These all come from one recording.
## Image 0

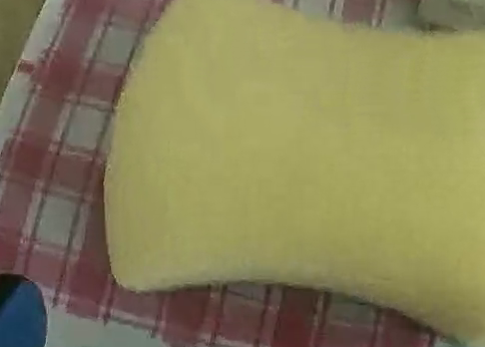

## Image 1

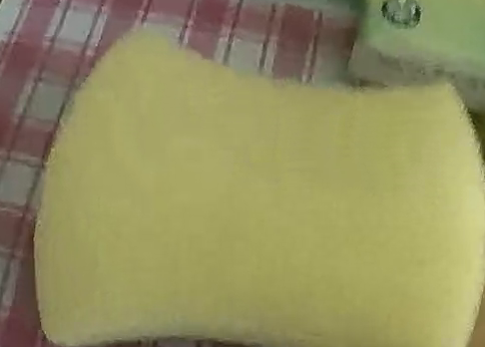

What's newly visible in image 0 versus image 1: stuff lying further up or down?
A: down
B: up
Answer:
A
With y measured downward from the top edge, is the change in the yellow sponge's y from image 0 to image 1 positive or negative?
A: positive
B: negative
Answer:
A
